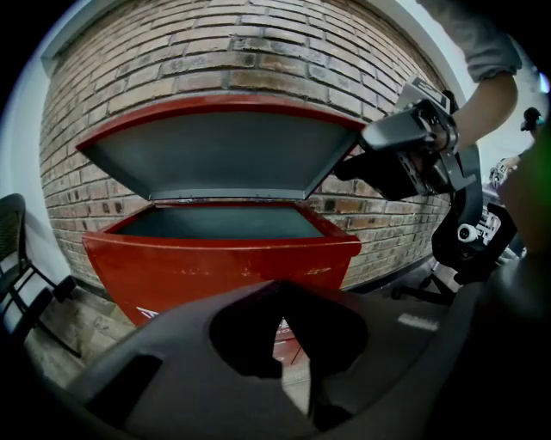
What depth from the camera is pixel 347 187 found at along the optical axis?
0.36m

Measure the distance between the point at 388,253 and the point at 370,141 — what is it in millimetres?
722

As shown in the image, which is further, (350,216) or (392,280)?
(392,280)

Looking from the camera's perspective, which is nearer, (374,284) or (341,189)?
(341,189)

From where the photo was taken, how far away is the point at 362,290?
1.922 ft

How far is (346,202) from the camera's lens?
1.244ft

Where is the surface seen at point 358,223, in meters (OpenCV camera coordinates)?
(0.293, 0.015, 0.421)

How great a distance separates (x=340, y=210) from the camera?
38.6 centimetres

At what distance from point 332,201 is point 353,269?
14.19 inches

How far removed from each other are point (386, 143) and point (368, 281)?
29.95 inches

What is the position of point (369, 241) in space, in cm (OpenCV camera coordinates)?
(38.8, 9.8, 47.2)

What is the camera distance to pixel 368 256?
1.660 ft

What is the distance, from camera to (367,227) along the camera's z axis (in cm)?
43.9

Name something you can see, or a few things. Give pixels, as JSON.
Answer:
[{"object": "red fire extinguisher box", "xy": [224, 261]}]

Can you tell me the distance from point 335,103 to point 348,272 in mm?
625

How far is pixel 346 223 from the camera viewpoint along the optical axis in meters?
0.41

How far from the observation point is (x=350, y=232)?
16.85 inches

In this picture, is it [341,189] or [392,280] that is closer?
[341,189]
